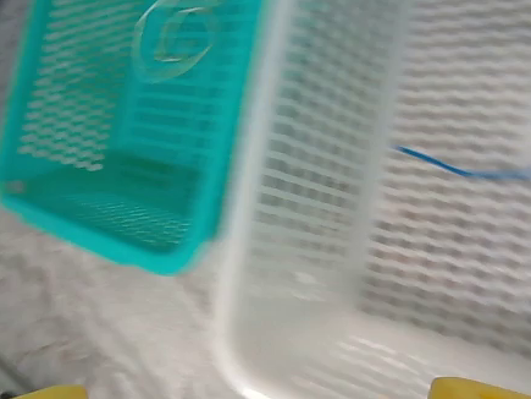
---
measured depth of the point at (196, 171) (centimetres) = 42.1
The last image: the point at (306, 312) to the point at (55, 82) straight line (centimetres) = 31.6
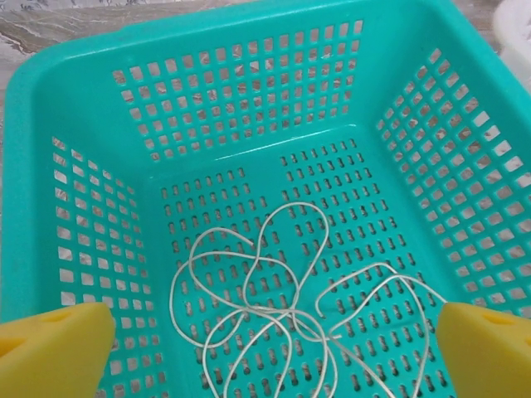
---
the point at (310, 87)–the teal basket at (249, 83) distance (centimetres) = 5.1
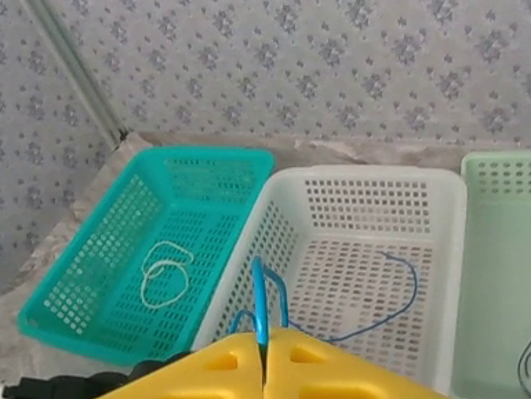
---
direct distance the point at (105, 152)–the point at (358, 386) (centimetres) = 118.0
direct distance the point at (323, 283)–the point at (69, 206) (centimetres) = 62.7
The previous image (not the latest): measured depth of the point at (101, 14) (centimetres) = 35.0
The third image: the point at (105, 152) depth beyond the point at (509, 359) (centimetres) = 59.7
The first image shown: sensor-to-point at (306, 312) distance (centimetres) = 30.2
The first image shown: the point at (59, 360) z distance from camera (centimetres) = 49.4
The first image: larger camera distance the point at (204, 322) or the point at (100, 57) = point at (100, 57)
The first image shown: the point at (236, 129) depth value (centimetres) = 28.0
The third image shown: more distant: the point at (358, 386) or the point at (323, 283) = point at (323, 283)
